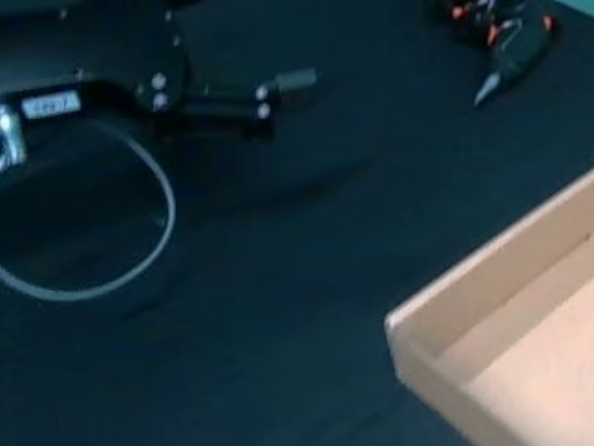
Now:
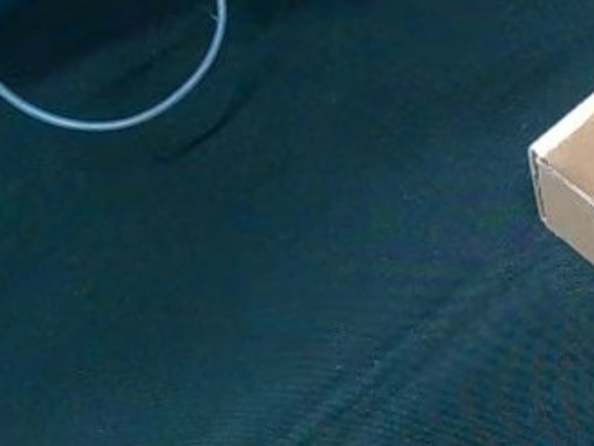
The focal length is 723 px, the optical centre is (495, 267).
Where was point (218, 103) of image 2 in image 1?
[155, 284]
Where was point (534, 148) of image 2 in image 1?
[389, 319]
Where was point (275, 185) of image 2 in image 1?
[195, 346]
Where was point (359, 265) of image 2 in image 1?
[256, 407]
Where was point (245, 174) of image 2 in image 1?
[172, 338]
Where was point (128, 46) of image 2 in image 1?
[86, 239]
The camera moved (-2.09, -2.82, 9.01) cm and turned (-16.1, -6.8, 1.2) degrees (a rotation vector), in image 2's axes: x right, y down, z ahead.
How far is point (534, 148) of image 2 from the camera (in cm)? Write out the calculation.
In image 1: (389, 319)
Lens distortion: small
Without the rotation = (389, 319) rotated by (16.1, 6.8, -1.2) degrees = (474, 115)
Parallax in x = 474 − 534 = -60 px
Pixels from centre = 474 − 495 = -21 px
Depth = (focal length × move right − pixels from centre × move ahead) ÷ parallax = (723 × (-2.09) − (-21) × 9.01) ÷ (-60) = (-1511.07 − (-189.21)) ÷ (-60) = -1321.86 ÷ (-60) = 22.0 cm
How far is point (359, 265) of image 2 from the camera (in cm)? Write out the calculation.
In image 1: (256, 407)
Lens distortion: small
Without the rotation = (256, 407) rotated by (16.1, 6.8, -1.2) degrees = (352, 204)
Parallax in y = 204 − 265 = -61 px
Pixels from centre = 204 − 267 = -63 px
Depth = (focal length × move down − pixels from centre × move ahead) ÷ parallax = (723 × (-2.82) − (-63) × 9.01) ÷ (-61) = (-2038.86 − (-567.63)) ÷ (-61) = -1471.23 ÷ (-61) = 24.1 cm
